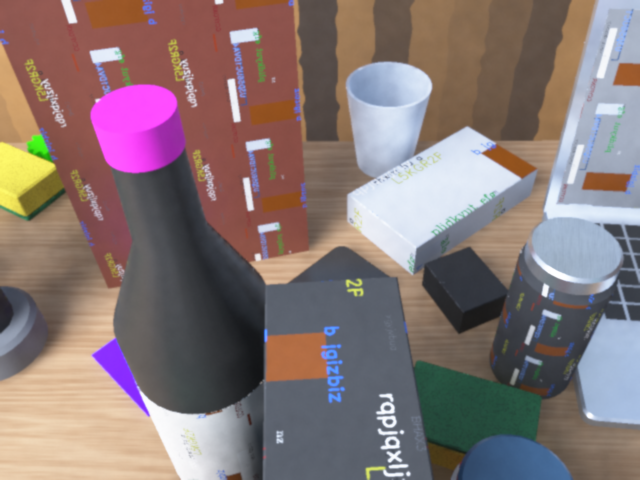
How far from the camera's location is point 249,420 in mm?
324

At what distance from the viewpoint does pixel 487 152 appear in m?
0.615

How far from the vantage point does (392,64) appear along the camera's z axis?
0.626 meters

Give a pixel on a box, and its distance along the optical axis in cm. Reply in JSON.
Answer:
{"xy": [440, 198], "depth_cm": 57.1}

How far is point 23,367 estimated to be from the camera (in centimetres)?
49.4

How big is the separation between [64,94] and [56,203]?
25.0 cm

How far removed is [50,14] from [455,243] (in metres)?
0.377

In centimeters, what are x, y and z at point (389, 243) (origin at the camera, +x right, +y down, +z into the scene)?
(6.3, 0.3, 56.1)

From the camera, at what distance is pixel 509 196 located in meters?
0.592

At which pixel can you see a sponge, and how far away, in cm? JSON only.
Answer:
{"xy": [27, 183], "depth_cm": 60.7}

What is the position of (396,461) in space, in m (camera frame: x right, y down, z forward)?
(0.026, 0.076, 0.211)

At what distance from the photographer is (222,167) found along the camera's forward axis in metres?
0.488

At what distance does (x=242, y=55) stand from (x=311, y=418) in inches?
11.10

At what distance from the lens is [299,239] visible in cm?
56.6

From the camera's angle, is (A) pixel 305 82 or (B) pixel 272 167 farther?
(A) pixel 305 82

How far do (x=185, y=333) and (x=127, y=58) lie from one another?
223 millimetres

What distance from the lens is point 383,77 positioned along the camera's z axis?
0.635 metres

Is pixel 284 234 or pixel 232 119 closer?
pixel 232 119

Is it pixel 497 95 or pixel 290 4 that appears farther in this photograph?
pixel 497 95
